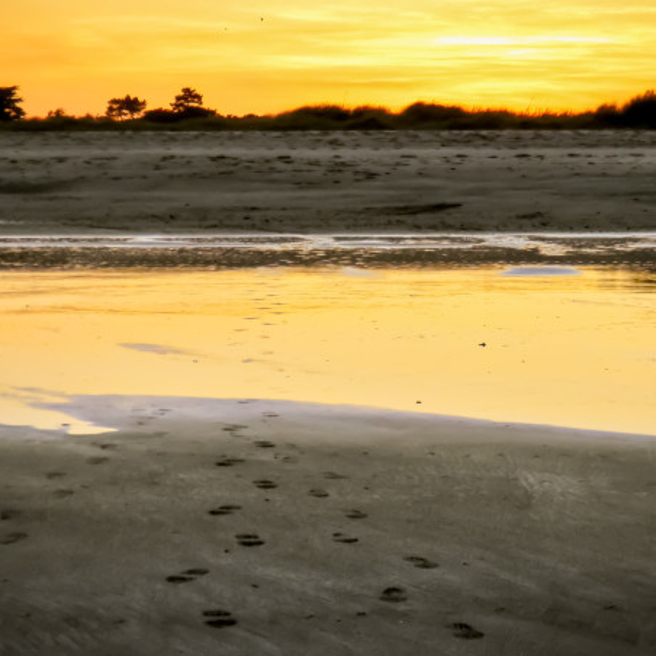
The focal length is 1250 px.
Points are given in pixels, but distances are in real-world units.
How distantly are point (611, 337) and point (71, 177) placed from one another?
695 inches

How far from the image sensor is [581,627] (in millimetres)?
3250

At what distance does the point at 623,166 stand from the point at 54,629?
23750mm

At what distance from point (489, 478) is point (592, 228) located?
15406 mm

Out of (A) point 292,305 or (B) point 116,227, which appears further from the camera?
(B) point 116,227

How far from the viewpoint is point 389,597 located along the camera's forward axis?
3.43m

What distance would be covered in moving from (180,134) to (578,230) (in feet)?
53.7

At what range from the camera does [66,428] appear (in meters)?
5.44

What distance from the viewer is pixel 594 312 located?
30.7 ft

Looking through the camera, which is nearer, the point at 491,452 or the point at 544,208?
the point at 491,452

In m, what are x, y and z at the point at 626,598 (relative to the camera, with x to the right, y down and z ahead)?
(0.82, 0.75, 3.44)

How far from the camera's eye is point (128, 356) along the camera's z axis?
739cm

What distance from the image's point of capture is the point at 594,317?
9110 mm

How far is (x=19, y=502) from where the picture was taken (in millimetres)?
4308

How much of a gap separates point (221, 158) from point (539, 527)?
75.4 feet

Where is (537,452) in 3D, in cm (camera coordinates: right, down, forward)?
(85, 50, 503)

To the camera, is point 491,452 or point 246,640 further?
point 491,452

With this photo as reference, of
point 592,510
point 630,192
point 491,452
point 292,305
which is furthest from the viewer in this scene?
point 630,192

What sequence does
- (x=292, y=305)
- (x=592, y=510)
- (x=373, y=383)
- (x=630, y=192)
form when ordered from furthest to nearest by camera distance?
(x=630, y=192)
(x=292, y=305)
(x=373, y=383)
(x=592, y=510)

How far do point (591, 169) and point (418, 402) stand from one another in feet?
65.6

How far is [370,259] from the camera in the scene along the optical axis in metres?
14.2

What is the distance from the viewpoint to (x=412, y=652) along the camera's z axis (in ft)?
10.1

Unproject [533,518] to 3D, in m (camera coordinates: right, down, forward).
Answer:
(0.68, 0.63, 4.14)
